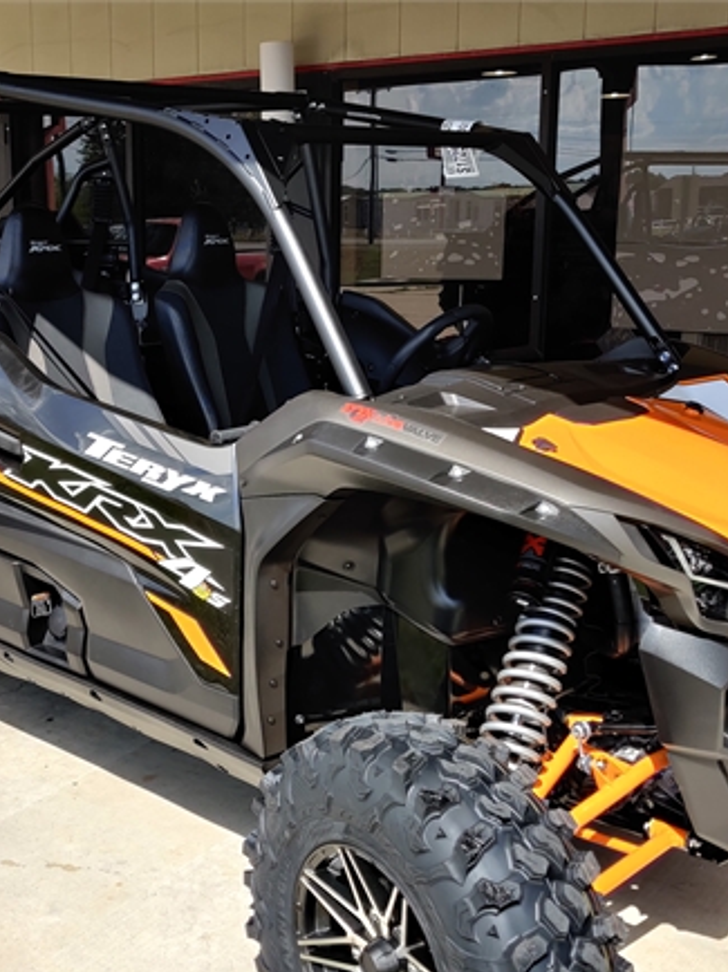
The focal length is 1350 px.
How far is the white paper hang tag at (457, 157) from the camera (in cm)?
352.1
